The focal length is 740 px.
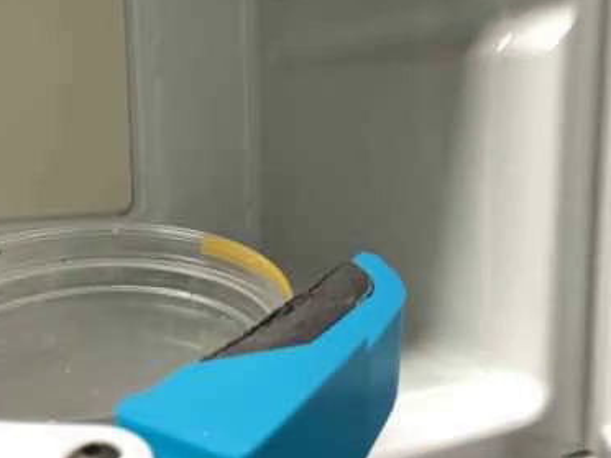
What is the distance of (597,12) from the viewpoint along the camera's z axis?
233 millimetres

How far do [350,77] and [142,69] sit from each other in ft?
0.476

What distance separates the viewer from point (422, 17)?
1.011ft

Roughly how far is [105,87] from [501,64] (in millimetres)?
256

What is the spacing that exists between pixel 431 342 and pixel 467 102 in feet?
0.340

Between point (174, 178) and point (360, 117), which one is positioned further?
point (174, 178)

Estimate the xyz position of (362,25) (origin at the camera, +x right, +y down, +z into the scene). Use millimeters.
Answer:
(28, -99, 356)

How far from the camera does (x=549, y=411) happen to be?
0.258 m

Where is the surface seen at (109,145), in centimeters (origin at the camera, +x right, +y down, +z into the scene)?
(-11.7, -5.0, 44.4)

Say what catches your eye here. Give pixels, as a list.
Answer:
- round dish [43,335]

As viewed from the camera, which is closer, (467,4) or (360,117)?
(467,4)

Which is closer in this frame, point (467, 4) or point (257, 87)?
point (467, 4)

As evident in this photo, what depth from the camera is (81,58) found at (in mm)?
427

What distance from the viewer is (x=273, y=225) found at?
1.554 feet

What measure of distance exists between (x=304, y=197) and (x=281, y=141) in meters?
0.045

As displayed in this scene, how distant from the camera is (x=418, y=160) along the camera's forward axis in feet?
1.052

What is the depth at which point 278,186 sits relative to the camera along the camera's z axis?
0.464m

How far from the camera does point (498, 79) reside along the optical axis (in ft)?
0.876
